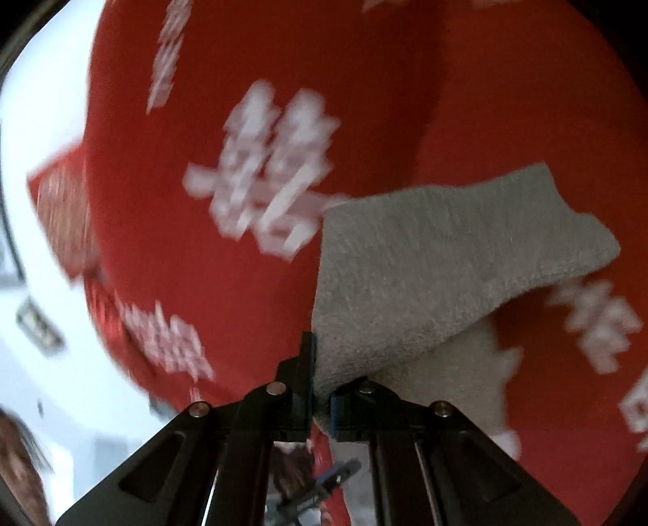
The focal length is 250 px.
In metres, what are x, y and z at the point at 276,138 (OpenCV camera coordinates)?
(-0.047, -0.148, 0.239)

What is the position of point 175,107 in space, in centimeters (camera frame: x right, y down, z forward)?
(-17.5, -20.2, 21.2)

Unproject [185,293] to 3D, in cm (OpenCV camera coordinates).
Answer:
(-23.5, 3.5, 39.2)

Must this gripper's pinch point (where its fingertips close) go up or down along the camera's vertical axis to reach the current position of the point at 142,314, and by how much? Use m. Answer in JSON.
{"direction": "down", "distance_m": 0.053}

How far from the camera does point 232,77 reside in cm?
19.3

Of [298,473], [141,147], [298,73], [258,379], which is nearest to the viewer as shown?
[298,73]

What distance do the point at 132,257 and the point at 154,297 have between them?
0.10m

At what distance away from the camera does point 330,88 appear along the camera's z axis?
0.20 m

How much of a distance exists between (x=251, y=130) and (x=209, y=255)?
191mm

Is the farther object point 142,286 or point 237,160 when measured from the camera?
point 142,286

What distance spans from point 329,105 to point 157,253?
34.0 cm

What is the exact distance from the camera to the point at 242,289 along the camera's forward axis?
0.37 metres

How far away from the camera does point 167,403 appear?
732 mm

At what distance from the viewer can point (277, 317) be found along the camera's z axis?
0.40 meters

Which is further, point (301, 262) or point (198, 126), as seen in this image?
point (301, 262)

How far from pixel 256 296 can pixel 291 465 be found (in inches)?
34.23

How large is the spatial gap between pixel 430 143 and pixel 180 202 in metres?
0.32

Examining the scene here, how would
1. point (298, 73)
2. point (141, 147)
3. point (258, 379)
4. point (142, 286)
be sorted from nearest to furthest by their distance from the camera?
point (298, 73)
point (141, 147)
point (142, 286)
point (258, 379)

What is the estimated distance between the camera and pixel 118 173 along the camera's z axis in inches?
10.46

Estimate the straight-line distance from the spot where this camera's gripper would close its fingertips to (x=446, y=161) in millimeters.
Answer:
204

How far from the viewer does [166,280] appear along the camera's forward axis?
1.245 ft

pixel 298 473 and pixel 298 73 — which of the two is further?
pixel 298 473

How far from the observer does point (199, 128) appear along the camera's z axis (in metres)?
0.23

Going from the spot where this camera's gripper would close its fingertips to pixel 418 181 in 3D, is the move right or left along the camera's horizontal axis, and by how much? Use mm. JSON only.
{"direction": "right", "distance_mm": 105}

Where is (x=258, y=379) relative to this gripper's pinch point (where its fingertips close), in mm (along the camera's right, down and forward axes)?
(-143, 207, 396)

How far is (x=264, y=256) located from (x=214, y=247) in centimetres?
7.7

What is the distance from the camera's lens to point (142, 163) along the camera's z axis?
0.845ft
